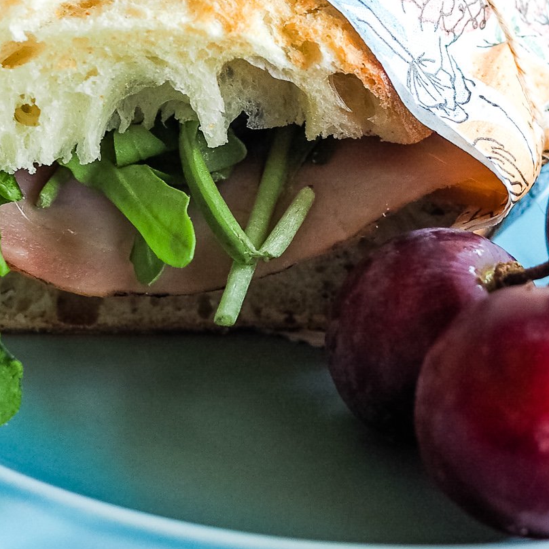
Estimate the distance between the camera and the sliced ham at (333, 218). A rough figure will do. 36 cm
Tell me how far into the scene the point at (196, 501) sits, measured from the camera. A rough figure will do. 33 cm
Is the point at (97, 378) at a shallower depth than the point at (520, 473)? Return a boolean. false
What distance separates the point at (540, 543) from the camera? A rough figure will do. 30 cm
